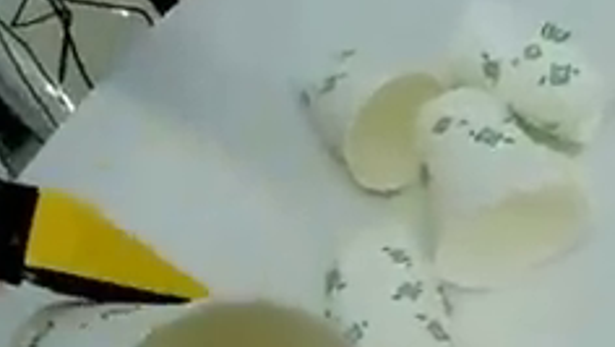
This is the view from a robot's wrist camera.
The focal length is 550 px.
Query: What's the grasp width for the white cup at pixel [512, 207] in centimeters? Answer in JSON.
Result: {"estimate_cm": 7.1}
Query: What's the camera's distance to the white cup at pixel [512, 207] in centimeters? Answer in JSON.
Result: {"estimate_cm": 24.0}
